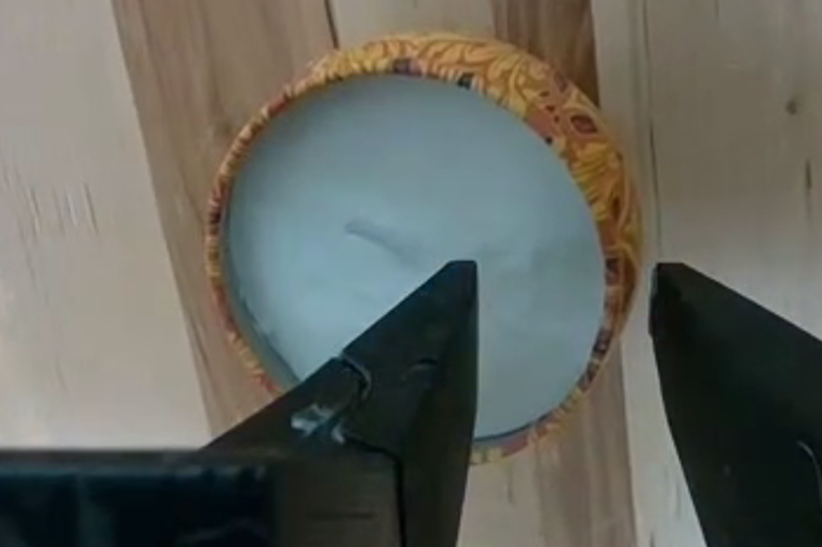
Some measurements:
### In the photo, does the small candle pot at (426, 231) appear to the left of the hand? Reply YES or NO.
YES.

